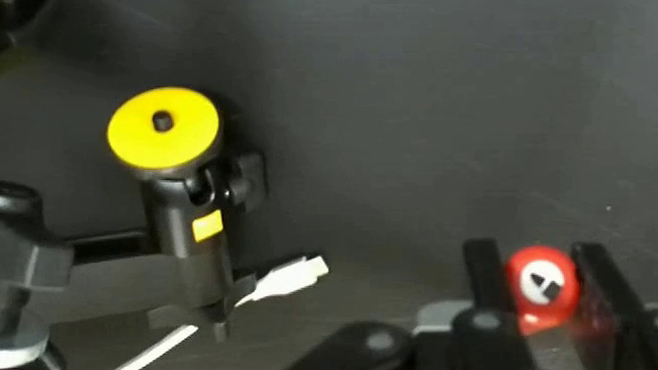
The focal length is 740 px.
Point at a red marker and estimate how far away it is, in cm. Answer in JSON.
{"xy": [539, 268], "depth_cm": 16.0}
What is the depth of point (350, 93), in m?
0.259
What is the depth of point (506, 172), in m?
0.269
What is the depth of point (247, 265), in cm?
30.8
